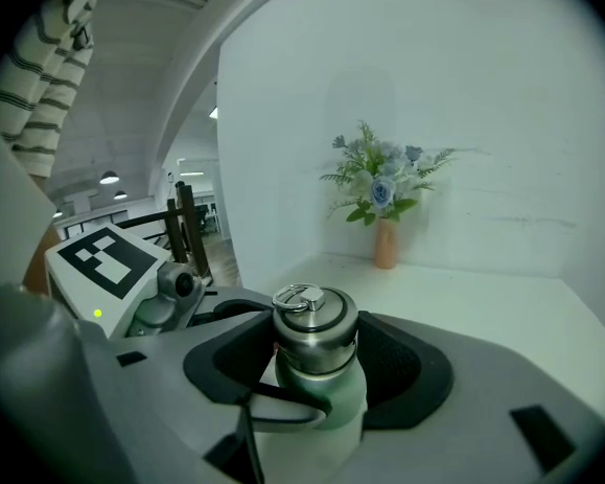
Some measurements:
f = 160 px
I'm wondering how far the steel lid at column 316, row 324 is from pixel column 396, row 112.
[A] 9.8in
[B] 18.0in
B
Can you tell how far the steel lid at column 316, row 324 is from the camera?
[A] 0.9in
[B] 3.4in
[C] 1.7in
B
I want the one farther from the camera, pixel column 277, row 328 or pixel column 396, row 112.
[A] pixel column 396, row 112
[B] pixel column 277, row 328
A
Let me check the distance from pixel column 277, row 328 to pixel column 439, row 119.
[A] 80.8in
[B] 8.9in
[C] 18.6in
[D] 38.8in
C
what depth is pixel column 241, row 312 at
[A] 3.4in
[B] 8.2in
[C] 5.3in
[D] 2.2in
C
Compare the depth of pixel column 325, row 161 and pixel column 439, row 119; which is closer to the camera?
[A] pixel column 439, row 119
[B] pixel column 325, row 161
A
